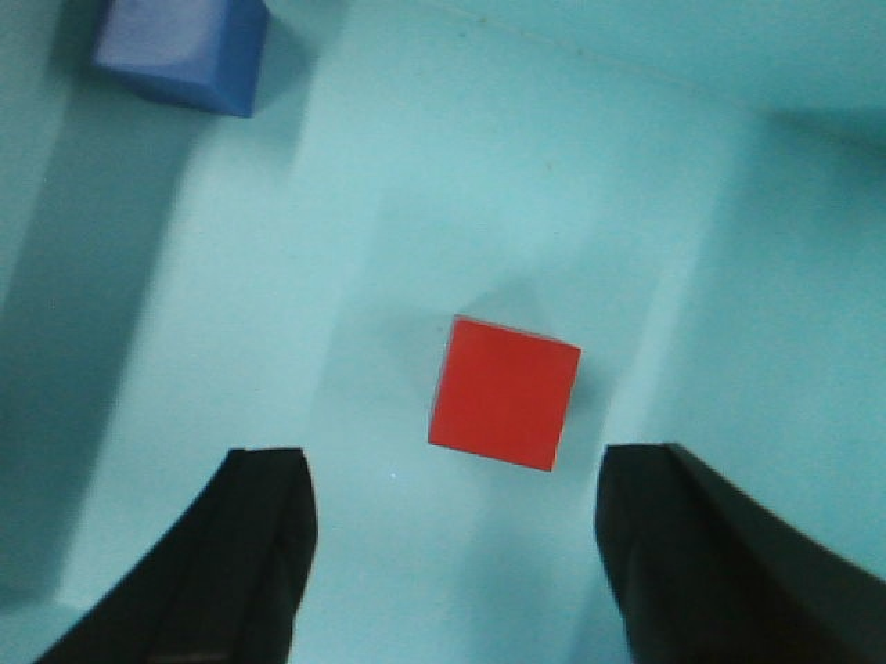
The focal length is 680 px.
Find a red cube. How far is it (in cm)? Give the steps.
Position in the image: (503, 393)
Endpoints: (488, 457), (519, 331)
Size in the image = √((519 - 488)² + (457 - 331)²) = 130 px
Actual size ≈ 3.5 cm
Distance from the camera = focal length · actual size / size in the image = 680 · 3.5 / 130 = 18.3 cm
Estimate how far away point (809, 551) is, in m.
0.08
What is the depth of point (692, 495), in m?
0.10
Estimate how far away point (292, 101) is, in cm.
22.7
